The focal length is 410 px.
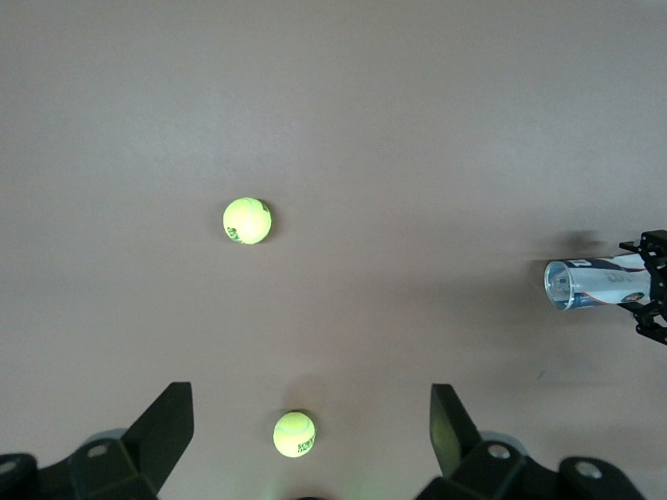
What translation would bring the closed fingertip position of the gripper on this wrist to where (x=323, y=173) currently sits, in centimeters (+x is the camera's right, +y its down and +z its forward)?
(-1.0, -18.5, 44.7)

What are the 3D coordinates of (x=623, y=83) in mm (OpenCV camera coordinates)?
(423, -252, 591)

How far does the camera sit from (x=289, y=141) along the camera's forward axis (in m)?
0.602

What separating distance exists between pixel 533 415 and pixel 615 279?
0.289 meters

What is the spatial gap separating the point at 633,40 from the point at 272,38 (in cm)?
51.9

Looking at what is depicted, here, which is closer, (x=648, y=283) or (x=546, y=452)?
(x=648, y=283)

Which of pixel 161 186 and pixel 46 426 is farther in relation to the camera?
pixel 46 426

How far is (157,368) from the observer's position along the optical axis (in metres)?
0.670

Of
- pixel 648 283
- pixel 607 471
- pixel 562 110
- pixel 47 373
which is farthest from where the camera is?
pixel 47 373

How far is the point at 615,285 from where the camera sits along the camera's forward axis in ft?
1.780

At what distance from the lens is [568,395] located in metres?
0.688

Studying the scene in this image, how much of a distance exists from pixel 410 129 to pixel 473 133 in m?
0.096

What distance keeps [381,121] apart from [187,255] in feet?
1.194

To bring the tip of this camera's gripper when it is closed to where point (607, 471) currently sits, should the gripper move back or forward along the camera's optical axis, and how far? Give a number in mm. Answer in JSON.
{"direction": "back", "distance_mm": 70}

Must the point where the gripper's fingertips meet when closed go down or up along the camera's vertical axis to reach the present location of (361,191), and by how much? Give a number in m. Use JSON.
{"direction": "up", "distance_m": 0.159}

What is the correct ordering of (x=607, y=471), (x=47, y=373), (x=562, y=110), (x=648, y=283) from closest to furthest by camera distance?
(x=607, y=471), (x=648, y=283), (x=562, y=110), (x=47, y=373)

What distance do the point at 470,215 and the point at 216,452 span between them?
58.9 cm

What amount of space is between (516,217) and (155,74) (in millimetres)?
581

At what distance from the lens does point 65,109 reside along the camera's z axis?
59.0 centimetres

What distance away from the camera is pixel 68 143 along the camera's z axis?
0.599 metres

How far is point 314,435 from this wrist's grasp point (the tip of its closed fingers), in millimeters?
556

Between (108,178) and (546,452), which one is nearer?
(108,178)

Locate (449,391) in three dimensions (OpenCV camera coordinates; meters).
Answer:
(0.040, 0.048, 0.143)

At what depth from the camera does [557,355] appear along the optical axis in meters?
0.674

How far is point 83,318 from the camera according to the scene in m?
0.651

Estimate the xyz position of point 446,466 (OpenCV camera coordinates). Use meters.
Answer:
(0.036, 0.069, 0.130)

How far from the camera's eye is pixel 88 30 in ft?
1.869
